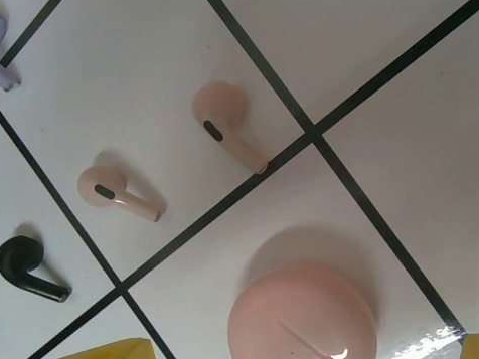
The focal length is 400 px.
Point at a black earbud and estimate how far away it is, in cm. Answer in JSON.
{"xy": [26, 263], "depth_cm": 16.1}
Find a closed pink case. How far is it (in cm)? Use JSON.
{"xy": [302, 335], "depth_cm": 14.2}
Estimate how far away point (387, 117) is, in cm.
12.4
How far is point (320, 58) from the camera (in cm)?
12.6
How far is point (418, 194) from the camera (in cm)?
12.5
